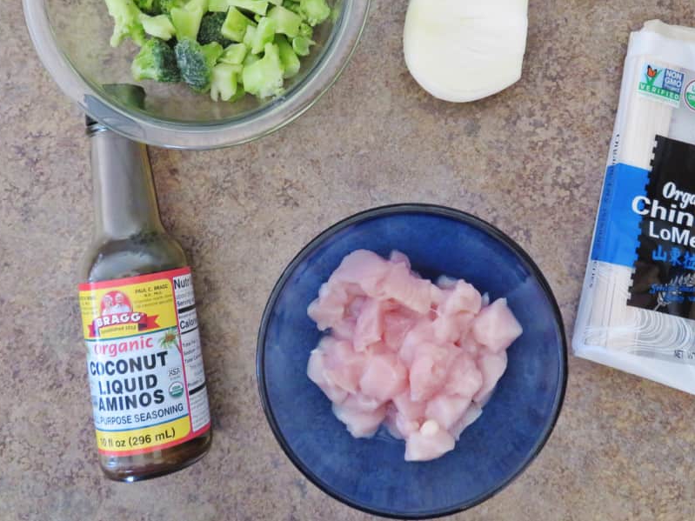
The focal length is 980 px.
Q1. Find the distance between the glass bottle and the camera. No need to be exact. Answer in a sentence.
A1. By my estimate, the glass bottle is 46 cm from the camera.

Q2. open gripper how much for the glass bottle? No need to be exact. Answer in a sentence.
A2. The physical width of the glass bottle comes out to 5 cm.

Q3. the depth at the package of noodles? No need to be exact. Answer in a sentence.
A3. Measured from the camera, the package of noodles is 50 cm away.

